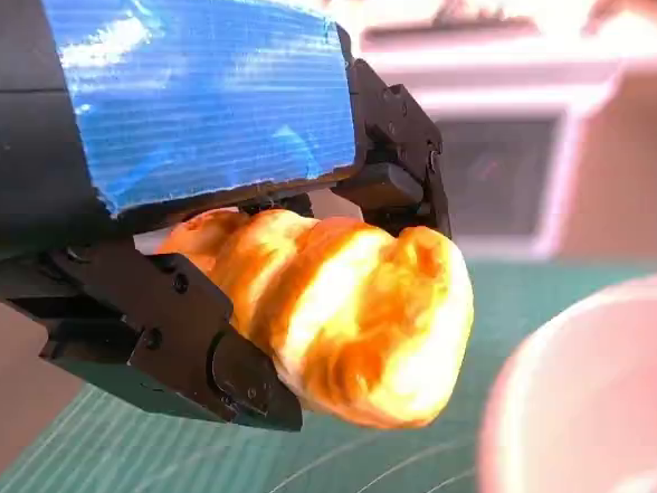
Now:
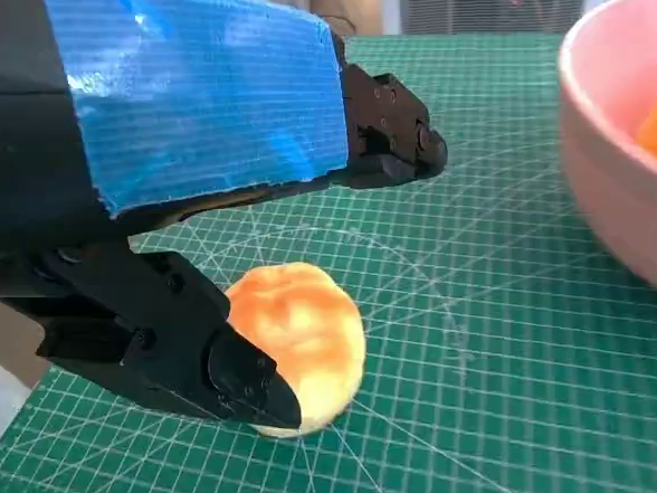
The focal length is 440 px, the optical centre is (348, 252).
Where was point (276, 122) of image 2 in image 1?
moved
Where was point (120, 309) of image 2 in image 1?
on the gripper
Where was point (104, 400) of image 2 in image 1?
out of view
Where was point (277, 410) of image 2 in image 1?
on the gripper
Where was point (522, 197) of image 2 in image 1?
out of view
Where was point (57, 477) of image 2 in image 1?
out of view
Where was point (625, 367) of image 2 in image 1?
out of view
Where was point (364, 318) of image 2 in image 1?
out of view
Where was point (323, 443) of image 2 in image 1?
out of view
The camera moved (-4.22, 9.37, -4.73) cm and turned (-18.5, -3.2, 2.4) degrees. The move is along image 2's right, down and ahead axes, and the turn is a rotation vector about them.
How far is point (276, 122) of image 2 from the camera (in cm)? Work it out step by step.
In image 1: it moved, so can't triangulate
Depth ≈ 7.1 cm
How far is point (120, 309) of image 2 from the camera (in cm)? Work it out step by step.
In image 1: it moves with the camera, so can't triangulate
Depth ≈ 7.2 cm
